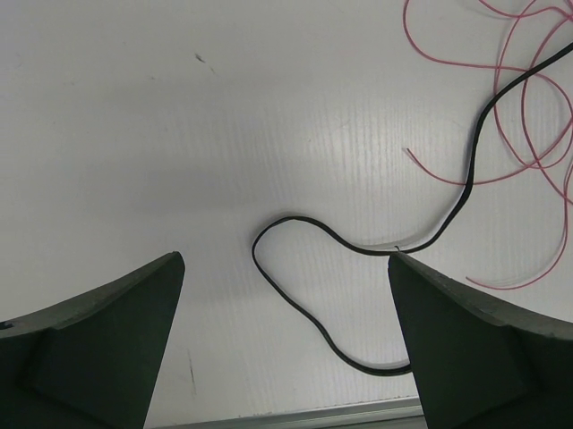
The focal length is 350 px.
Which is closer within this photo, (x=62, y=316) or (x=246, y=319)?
(x=62, y=316)

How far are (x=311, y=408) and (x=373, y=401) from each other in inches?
2.01

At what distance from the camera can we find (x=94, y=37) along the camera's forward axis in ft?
0.717

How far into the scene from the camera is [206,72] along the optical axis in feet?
0.737

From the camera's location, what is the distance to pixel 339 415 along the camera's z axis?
0.284 m

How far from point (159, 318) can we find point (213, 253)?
12.9cm

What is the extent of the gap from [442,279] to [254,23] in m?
0.193

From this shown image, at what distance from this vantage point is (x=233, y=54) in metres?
0.223

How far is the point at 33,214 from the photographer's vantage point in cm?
24.2

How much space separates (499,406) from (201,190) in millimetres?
206

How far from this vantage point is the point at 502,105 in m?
0.235

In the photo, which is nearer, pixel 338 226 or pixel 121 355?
pixel 121 355

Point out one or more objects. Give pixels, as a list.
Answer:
- loose black cable (470, 183)

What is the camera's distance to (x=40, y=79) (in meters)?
0.223

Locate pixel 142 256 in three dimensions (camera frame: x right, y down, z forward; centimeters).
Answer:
(-10.4, 2.6, 25.0)

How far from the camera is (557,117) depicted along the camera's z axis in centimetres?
23.8

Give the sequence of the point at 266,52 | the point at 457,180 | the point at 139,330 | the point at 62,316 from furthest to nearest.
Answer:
1. the point at 457,180
2. the point at 266,52
3. the point at 139,330
4. the point at 62,316

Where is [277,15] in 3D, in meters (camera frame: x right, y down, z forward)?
(-0.007, -0.129, 0.219)
